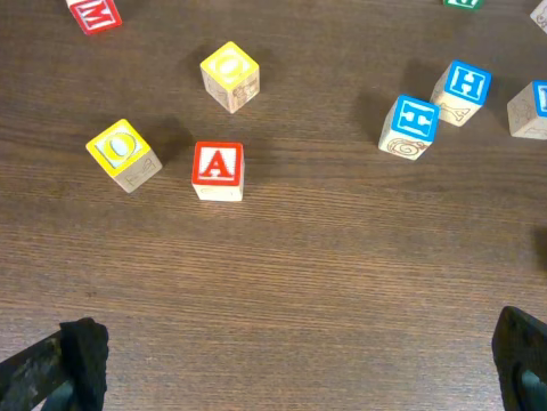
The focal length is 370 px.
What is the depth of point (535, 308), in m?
0.25
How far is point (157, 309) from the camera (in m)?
0.24
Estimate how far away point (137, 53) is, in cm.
29.4
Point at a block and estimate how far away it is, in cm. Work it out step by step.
Pixel: (120, 148)
Opposite edges: (104, 132), (146, 181)
Span in pixels = sqrt((146 - 104)^2 + (181 - 132)^2) = 65 px
True span ≈ 4.2 cm
Distance = focal length * true span / span in pixels = 370 * 4.2 / 65 = 23.9 cm
